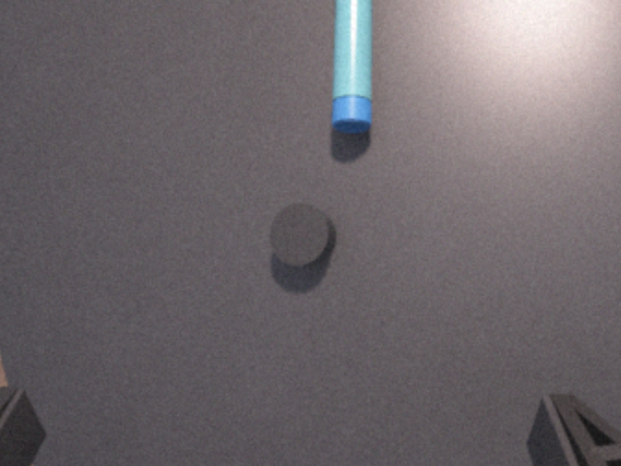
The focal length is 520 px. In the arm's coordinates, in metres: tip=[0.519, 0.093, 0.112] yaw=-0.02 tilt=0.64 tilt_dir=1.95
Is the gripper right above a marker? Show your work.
Marker: at (353, 39)
Spot straight below the gripper: (389, 360)
Gap right in the image: about -0.011 m
Gap up in the image: about 0.142 m
Image right, in the arm's axes = (cos(yaw), sin(yaw)) = (cos(-0.02), sin(-0.02)) = (1.000, -0.020)
Image up, in the arm's axes = (-sin(yaw), cos(yaw)) = (0.020, 1.000)
Move = gap right * image right + gap up * image up = -0.011 * (1.000, -0.020) + 0.142 * (0.020, 1.000) = (-0.008, 0.142) m
Target = tip + move = (0.519, 0.093) + (-0.008, 0.142) = (0.511, 0.235) m
Distance to move = sqrt((-0.008)^2 + 0.142^2) = 0.142 m
Lined up (within 0.02 m)? 0.142 >= 0.02, so no
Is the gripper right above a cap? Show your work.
Cap: at (302, 235)
Spot straight below the gripper: (389, 360)
Gap right in the image: about -0.035 m
Gap up in the image: about 0.054 m
Image right, in the arm's axes = (cos(yaw), sin(yaw)) = (cos(-0.02), sin(-0.02)) = (1.000, -0.020)
Image up, in the arm's axes = (-sin(yaw), cos(yaw)) = (0.020, 1.000)
Move = gap right * image right + gap up * image up = -0.035 * (1.000, -0.020) + 0.054 * (0.020, 1.000) = (-0.034, 0.055) m
Target = tip + move = (0.519, 0.093) + (-0.034, 0.055) = (0.485, 0.148) m
Distance to move = sqrt((-0.034)^2 + 0.055^2) = 0.065 m
Lined up (within 0.02 m)? 0.065 >= 0.02, so no
